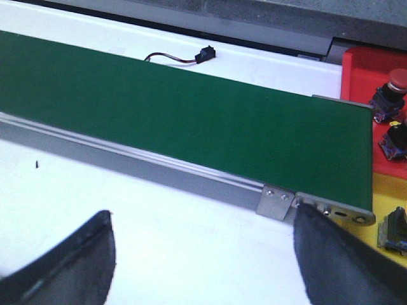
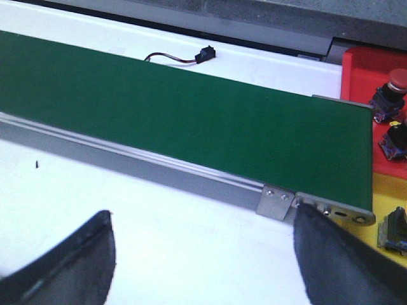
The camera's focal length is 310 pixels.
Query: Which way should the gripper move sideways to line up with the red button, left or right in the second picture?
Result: Right.
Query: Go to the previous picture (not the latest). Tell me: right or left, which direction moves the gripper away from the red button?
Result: Left.
